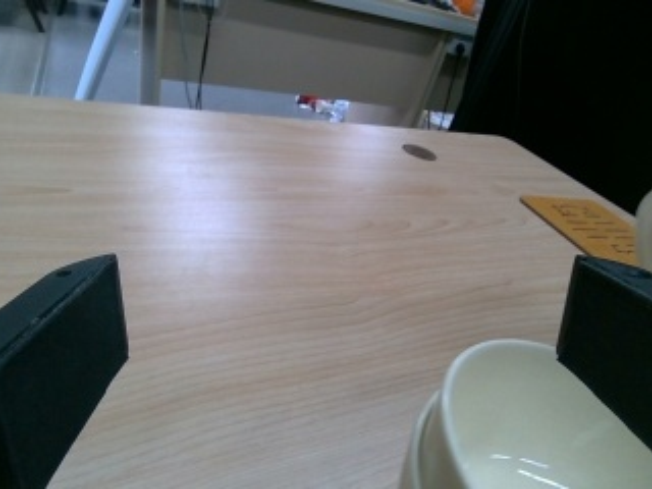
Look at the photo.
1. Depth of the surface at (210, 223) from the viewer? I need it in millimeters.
346 mm
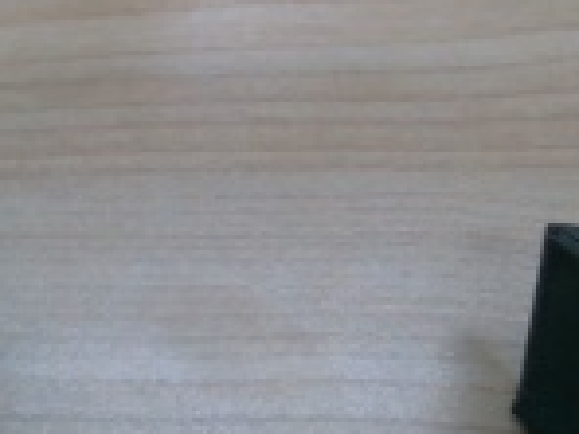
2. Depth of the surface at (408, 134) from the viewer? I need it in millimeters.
129 mm
